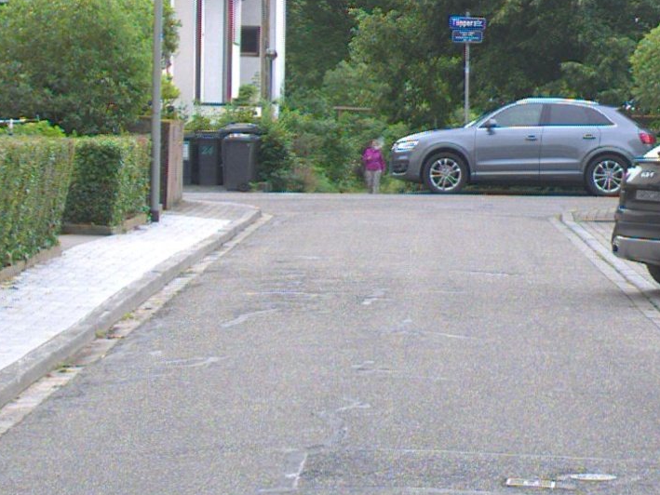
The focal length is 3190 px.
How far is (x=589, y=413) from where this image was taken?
50.7 feet

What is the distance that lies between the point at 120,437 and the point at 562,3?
3990 centimetres

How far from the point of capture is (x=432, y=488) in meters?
12.3

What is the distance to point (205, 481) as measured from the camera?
12701 mm

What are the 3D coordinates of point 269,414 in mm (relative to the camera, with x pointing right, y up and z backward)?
(-285, -788, -15176)

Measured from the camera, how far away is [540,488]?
1242 cm

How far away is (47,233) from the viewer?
80.2ft

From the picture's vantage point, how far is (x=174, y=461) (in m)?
13.6

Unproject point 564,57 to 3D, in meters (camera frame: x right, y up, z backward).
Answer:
(4.17, 3.36, -56.49)

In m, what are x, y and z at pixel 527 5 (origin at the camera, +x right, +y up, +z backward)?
(3.32, 4.04, -53.43)

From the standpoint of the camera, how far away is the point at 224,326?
21185mm

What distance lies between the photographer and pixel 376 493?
12.3 m

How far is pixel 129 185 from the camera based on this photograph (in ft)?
105
